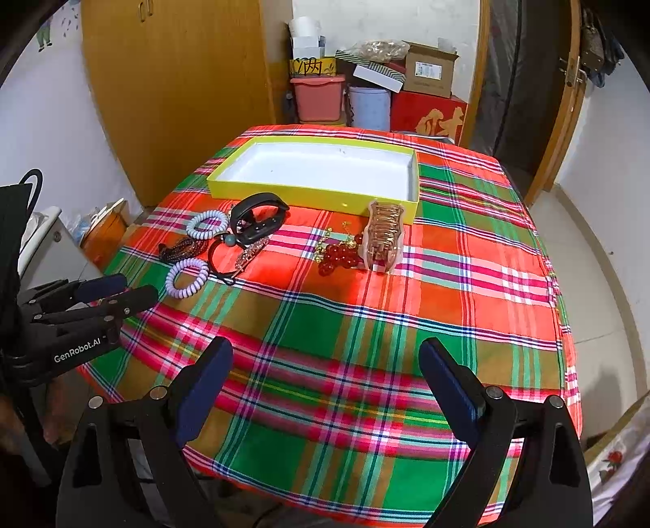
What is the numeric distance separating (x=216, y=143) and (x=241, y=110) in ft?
0.579

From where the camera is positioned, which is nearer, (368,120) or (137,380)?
(137,380)

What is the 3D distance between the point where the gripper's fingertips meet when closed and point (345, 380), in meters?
0.067

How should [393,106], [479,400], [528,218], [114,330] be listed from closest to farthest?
[479,400]
[114,330]
[528,218]
[393,106]

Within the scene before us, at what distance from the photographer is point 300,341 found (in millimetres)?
197

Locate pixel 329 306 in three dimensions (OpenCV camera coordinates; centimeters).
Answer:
(0.5, 2.9, 21.7)

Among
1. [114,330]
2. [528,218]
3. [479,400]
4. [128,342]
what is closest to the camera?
[479,400]

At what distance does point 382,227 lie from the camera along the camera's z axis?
214mm

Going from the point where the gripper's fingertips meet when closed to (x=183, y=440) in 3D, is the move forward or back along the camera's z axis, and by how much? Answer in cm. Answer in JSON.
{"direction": "back", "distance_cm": 7.2}

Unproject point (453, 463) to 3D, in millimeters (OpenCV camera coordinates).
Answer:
(97, 141, 126)

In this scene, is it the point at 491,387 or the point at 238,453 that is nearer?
the point at 491,387

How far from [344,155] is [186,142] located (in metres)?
0.770

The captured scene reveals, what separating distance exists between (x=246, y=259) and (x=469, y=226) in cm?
26.7

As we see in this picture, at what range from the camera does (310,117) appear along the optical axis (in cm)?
92.6

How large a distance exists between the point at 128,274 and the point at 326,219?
264mm

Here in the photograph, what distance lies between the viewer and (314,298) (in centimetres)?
22.2

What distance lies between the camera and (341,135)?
440mm

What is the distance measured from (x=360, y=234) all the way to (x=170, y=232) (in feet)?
0.811

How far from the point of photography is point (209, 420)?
0.508ft

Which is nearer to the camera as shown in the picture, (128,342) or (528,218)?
(128,342)

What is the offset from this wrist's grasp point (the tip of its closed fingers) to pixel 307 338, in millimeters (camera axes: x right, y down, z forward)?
(-14, 17, 69)

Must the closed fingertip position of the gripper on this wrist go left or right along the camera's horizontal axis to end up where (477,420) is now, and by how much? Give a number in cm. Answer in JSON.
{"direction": "right", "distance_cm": 4.9}

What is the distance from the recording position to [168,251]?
0.257 m

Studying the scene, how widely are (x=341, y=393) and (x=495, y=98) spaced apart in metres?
1.924

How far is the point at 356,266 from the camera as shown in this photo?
0.242 m

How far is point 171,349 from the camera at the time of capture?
191 millimetres

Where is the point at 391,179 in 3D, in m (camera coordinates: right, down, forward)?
(0.097, -0.134, 0.335)
